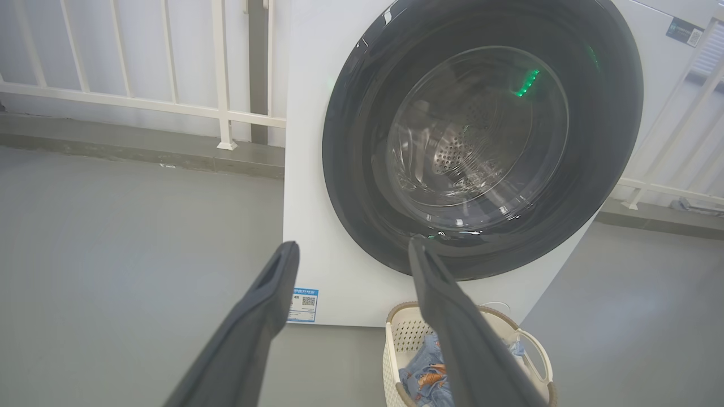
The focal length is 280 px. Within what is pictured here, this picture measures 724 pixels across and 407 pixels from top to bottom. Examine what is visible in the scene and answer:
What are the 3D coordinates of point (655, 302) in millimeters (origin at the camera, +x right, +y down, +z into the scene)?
(993, 359, 894)

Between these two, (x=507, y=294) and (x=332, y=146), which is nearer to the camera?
(x=332, y=146)

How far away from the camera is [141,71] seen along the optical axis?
3.292ft

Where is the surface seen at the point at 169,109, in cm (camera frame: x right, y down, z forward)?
(-75.1, -34.2, 107.5)

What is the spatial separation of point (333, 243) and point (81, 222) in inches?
32.84

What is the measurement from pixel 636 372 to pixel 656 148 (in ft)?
3.668

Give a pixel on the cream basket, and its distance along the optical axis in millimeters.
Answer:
(407, 334), 591 millimeters

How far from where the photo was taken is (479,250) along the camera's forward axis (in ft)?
1.659

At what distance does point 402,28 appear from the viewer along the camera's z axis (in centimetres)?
31.6

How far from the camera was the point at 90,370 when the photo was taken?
475mm

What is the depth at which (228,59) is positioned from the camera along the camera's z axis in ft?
3.308

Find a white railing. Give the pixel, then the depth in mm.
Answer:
(220,73), 1003 mm

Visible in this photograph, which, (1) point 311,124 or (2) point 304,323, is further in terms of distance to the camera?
(2) point 304,323

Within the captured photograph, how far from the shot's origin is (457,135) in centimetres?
46.9

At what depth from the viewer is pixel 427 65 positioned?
0.370m

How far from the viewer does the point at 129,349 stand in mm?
524

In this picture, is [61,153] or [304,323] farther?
[61,153]

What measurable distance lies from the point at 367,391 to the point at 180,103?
1168mm

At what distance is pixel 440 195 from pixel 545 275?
313 millimetres

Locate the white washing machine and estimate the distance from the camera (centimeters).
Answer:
[322, 237], 49.3 centimeters
